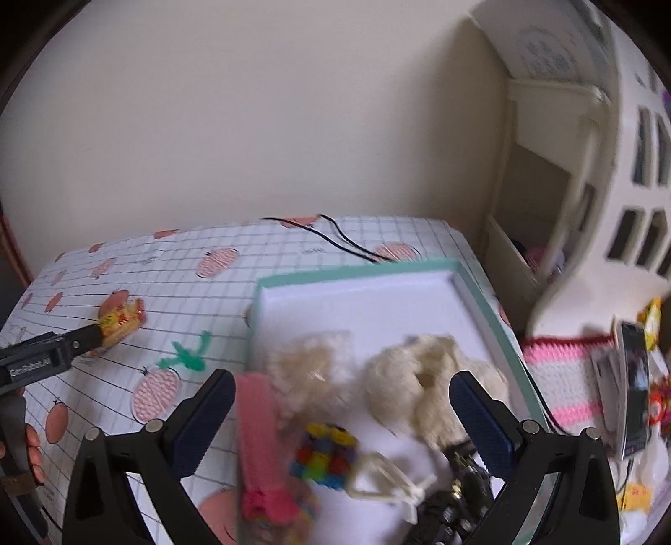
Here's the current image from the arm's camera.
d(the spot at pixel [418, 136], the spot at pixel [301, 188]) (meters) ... 0.219
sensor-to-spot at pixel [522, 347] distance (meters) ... 0.221
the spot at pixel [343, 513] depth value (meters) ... 0.127
